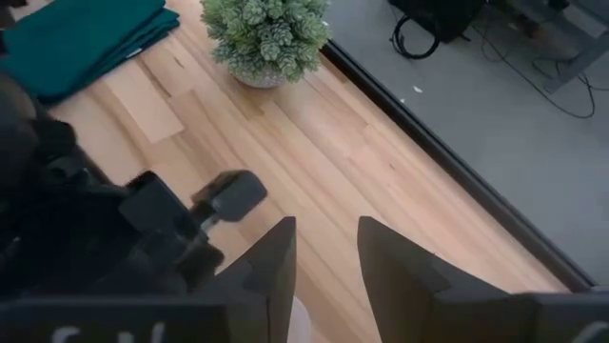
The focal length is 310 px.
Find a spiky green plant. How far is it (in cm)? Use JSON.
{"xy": [271, 32], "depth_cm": 32.5}
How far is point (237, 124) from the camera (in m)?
0.39
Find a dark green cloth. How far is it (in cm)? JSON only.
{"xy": [81, 36], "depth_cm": 38.3}
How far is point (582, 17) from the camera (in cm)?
214.1
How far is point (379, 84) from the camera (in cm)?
46.7
